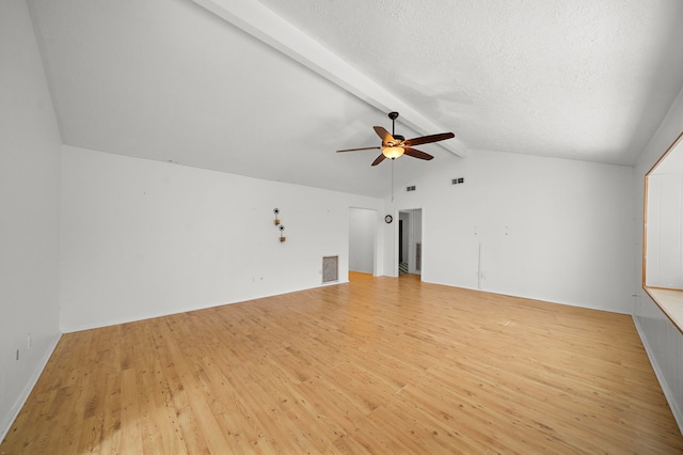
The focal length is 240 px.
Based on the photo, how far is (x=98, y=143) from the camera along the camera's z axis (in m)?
3.32

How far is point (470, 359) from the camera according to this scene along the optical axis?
8.43 ft

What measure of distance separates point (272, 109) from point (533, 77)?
2.92 m

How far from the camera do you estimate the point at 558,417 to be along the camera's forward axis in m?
1.76

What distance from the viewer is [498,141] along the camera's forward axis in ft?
15.1

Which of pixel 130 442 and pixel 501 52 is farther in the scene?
pixel 501 52

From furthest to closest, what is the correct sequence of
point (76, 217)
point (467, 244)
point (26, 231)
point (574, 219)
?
point (467, 244) > point (574, 219) > point (76, 217) > point (26, 231)

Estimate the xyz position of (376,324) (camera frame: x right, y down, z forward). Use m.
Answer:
(0.51, 1.42, 3.56)

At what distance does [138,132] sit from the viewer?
3248mm

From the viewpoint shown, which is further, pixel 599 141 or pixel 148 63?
pixel 599 141

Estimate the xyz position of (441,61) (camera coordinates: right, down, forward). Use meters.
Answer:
(0.98, -1.63, 2.37)

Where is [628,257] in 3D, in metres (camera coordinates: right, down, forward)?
(4.89, 0.52, 4.13)

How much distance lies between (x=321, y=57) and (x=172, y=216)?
340cm

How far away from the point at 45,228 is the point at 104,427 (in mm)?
2237

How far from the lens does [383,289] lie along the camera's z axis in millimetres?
5715

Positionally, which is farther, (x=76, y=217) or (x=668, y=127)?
(x=76, y=217)

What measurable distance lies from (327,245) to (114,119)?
4482mm

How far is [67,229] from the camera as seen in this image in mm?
3209

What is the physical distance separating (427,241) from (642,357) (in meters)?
4.14

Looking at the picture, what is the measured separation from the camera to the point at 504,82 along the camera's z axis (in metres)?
2.53

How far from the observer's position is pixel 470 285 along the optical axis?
19.0 feet

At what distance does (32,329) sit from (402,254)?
869 cm

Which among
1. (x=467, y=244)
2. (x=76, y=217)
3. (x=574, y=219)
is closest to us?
(x=76, y=217)
